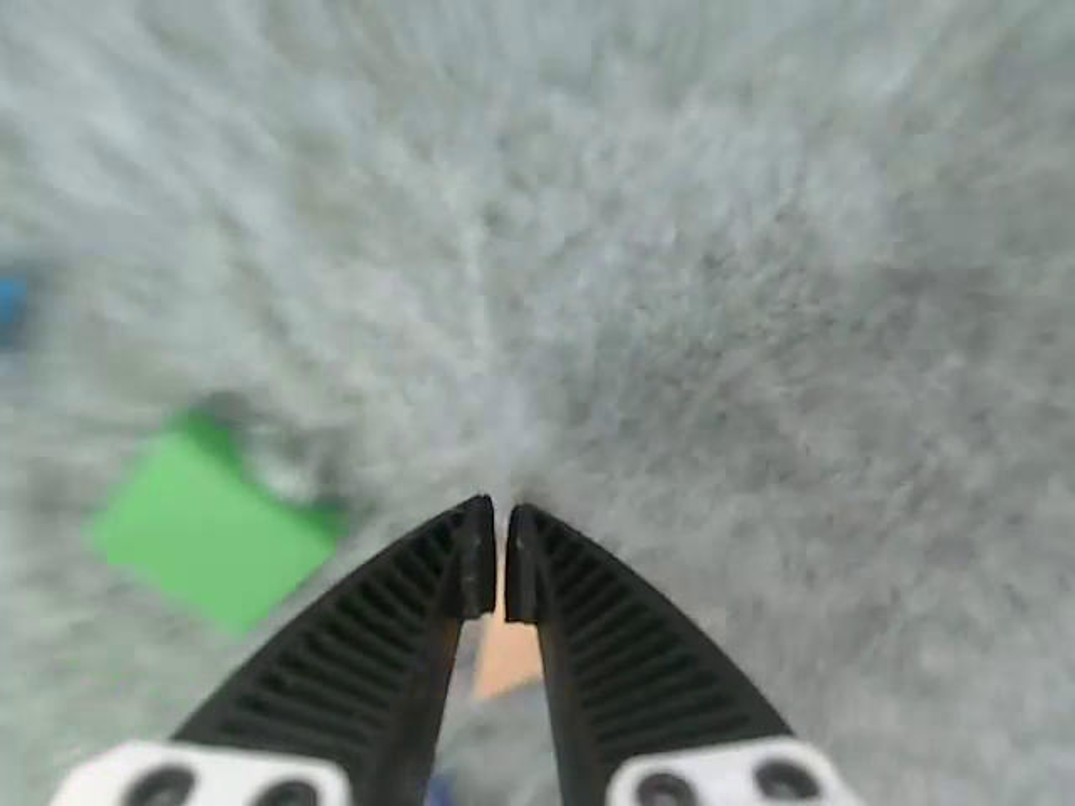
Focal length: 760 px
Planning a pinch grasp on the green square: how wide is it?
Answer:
3.6 centimetres
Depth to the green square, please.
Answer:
13.9 centimetres
